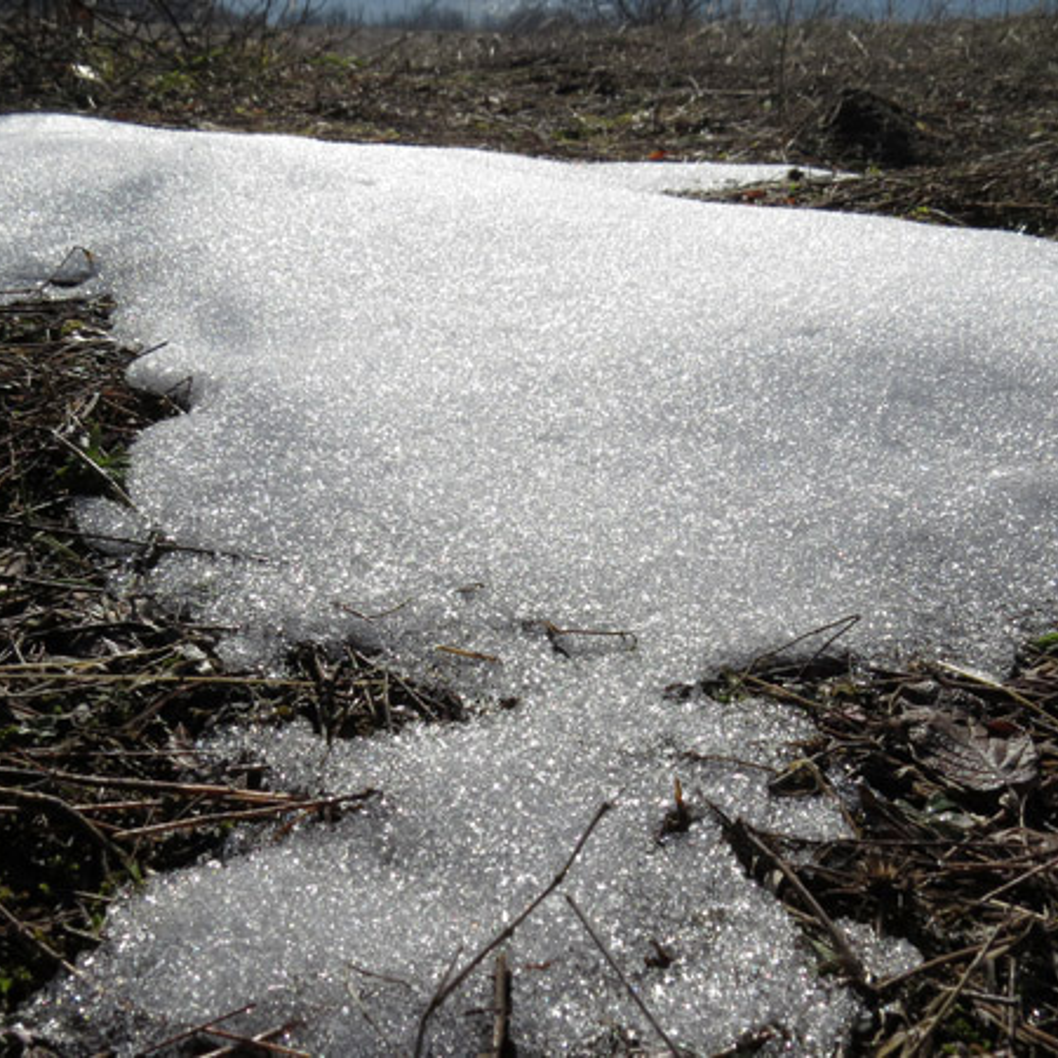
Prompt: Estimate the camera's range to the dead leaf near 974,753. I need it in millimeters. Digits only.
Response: 529

